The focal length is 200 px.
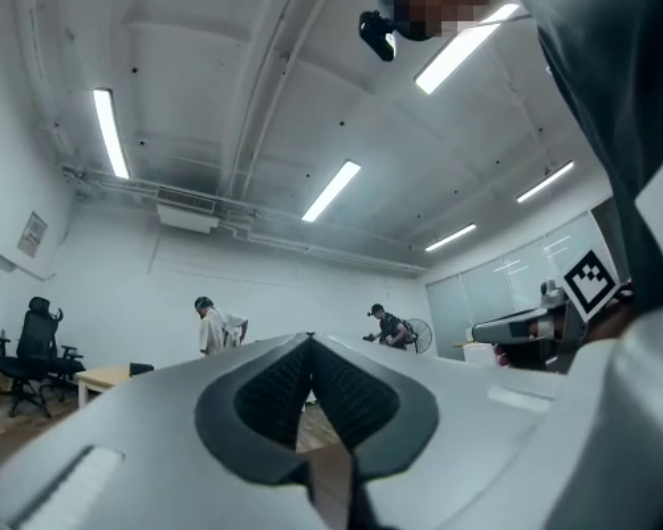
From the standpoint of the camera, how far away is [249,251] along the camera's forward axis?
11.684 ft

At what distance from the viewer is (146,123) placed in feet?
5.010

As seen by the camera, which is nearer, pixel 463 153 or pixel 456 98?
pixel 456 98

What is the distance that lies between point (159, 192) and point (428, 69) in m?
3.469

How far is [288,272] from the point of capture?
3.850 meters

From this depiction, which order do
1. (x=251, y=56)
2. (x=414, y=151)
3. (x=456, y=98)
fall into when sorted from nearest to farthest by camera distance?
(x=251, y=56) → (x=456, y=98) → (x=414, y=151)

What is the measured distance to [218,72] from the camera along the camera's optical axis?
4.262 feet

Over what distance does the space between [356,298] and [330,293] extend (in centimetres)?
64.9

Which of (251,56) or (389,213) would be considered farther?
(389,213)

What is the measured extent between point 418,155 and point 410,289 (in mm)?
3746

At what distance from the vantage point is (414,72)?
1.617 m

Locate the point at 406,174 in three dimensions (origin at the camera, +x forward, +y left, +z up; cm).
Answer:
(328.8, -138.6, 160.8)

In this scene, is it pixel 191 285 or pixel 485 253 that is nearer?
pixel 191 285

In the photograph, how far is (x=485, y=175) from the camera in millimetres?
3368

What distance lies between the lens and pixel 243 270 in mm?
3380

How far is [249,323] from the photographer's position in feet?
10.399

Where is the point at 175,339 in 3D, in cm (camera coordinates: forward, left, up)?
(245.8, 230.6, -121.3)

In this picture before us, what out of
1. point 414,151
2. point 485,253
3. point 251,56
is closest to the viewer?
point 251,56

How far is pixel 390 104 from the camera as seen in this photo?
2022 millimetres

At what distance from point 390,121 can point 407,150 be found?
67.0 cm

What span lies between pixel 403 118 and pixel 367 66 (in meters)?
0.910

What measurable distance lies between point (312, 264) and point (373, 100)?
10.321ft

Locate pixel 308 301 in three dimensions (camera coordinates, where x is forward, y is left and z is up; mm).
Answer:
(3872, 446, -718)
